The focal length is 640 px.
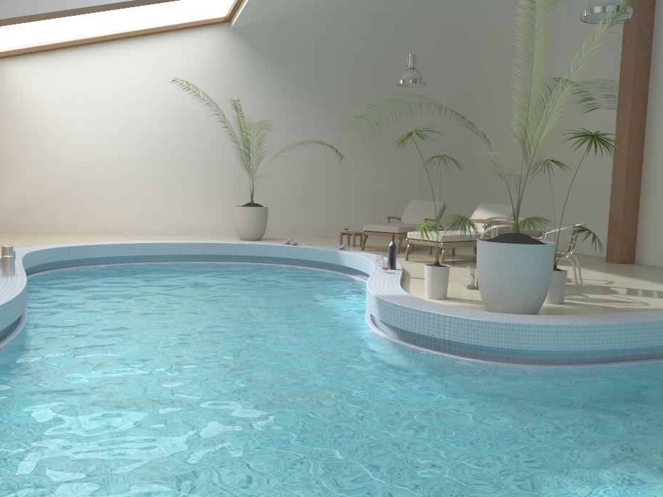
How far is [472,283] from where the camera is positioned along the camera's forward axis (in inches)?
277

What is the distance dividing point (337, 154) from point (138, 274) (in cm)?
588

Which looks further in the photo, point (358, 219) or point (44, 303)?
point (358, 219)

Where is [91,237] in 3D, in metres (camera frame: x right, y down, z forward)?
(-4.45, -0.20, 11.76)

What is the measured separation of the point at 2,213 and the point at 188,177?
3494 mm

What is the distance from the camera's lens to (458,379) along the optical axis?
14.8ft

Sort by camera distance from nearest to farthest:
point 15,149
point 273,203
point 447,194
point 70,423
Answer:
point 70,423 < point 15,149 < point 273,203 < point 447,194

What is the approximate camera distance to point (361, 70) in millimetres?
13607

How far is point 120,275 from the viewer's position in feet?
29.2

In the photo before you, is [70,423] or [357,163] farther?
[357,163]

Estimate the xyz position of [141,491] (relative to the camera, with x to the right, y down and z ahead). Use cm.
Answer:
(-82, 105, 273)

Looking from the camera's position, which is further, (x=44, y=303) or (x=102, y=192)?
(x=102, y=192)

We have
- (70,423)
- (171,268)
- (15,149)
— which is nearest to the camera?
(70,423)

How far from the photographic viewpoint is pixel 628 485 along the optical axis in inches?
116

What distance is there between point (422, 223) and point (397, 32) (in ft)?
28.1

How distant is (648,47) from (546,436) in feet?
27.2

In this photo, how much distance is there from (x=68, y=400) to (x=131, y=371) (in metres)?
0.66

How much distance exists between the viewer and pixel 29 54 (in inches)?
462

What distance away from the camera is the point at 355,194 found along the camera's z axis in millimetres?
13847

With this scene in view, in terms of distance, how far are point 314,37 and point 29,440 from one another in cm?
1141

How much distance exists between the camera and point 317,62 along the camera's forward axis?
43.6 feet

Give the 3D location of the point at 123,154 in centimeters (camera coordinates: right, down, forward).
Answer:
(-404, -182, 1238)

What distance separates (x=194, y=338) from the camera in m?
5.46
